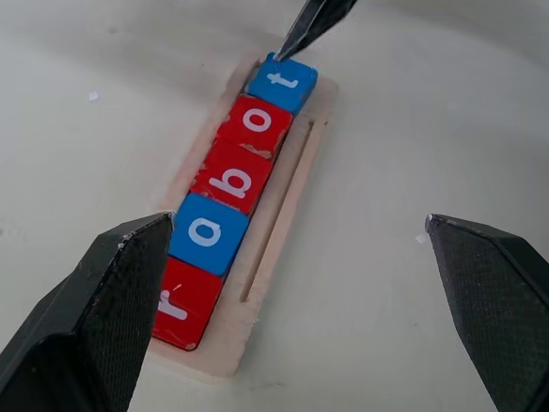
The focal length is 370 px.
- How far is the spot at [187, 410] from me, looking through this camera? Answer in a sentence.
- The image puts the spot at [187, 410] at a depth of 14.8 centimetres.
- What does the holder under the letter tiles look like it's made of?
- Light-colored wood
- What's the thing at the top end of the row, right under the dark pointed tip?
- It's a blue tile with a white letter "t" on it.
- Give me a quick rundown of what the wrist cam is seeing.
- A row of red and blue tiles with white lowercase letters sits in a light-colored holder on a pale surface, spelling "robot". Two dark gripper fingers come in from the lower left and right. The tip of another dark tool or finger reaches in from the top, by the last tile.
